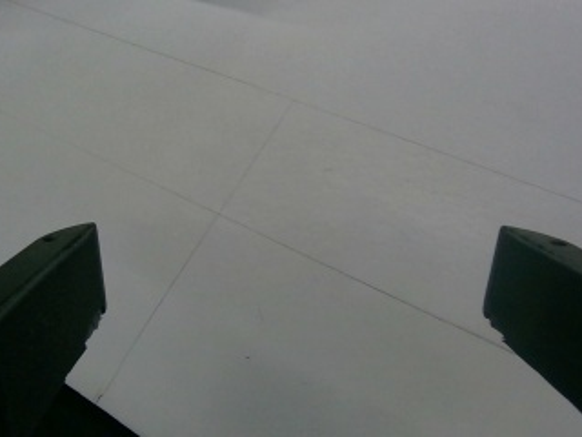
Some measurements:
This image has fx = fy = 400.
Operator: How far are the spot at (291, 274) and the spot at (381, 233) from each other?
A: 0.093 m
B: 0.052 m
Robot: B
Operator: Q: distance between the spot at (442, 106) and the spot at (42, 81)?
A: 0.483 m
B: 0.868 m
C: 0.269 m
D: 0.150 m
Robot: C
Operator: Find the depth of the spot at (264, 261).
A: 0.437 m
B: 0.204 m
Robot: B
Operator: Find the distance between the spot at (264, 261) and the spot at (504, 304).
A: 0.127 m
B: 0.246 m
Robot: A
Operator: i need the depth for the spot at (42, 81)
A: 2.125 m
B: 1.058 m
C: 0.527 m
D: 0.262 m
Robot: D
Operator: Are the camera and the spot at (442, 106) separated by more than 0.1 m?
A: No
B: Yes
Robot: B
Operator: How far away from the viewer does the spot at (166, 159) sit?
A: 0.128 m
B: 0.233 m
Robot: B
